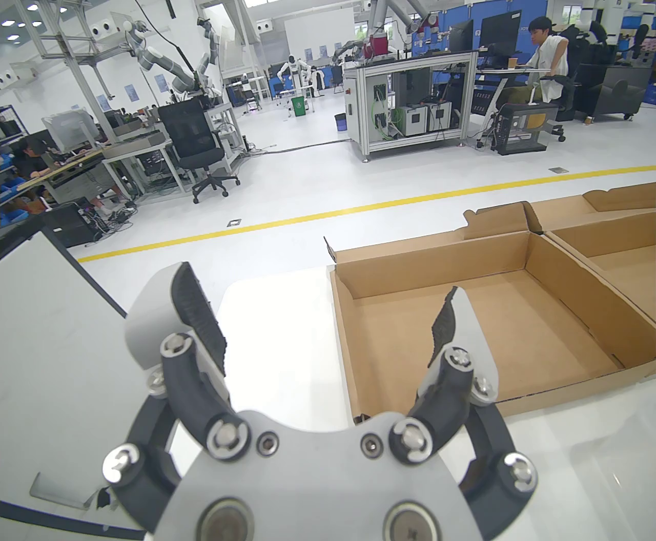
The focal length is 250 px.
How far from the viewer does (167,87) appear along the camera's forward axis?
3.263 metres

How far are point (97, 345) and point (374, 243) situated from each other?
1.587 meters

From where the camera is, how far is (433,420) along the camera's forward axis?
6.4 cm

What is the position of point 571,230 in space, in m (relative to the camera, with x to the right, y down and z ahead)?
(0.390, -0.068, 0.355)

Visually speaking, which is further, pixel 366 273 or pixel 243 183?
pixel 243 183

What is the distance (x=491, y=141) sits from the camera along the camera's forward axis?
291.3 cm

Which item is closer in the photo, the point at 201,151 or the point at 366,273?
the point at 366,273

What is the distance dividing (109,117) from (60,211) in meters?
1.866

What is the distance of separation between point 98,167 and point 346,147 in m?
3.452

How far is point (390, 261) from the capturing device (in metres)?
0.385

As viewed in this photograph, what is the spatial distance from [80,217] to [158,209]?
80.1 centimetres

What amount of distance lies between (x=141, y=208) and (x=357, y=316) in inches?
151.49

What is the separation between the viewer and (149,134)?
299.1 cm

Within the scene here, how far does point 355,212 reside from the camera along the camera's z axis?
6.953 feet

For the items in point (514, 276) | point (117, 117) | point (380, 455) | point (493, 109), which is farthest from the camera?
point (117, 117)

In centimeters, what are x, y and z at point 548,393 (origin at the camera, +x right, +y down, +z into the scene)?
(21.7, 11.4, 21.7)

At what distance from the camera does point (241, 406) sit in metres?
0.306

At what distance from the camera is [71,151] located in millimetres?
2927

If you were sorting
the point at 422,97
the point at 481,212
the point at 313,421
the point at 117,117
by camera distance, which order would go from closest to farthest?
the point at 313,421
the point at 481,212
the point at 422,97
the point at 117,117

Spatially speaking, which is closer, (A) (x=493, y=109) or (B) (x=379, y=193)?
(B) (x=379, y=193)

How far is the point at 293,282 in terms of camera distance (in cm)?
48.1

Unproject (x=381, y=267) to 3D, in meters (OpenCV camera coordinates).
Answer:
(0.097, -0.010, 0.389)

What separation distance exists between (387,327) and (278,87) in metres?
7.279
